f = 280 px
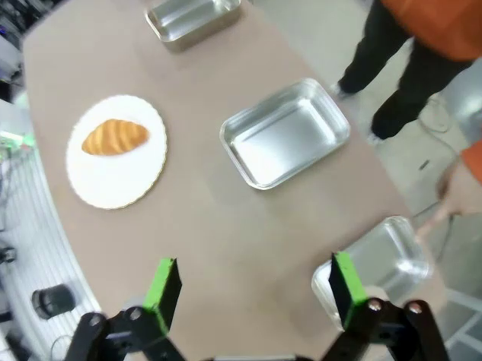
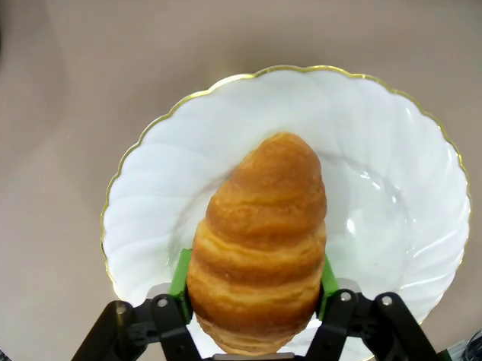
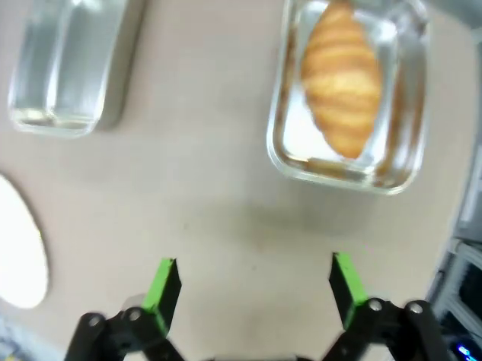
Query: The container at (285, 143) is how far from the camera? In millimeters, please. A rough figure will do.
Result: 246 mm.
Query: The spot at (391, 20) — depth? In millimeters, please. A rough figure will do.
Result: 207 mm.
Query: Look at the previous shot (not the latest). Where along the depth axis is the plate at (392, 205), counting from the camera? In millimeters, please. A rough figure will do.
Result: 123 mm.
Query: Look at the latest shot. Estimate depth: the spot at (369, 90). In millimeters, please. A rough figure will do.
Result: 193 mm.
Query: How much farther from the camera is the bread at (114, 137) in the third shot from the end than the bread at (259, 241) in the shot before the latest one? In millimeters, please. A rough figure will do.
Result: 359 mm.
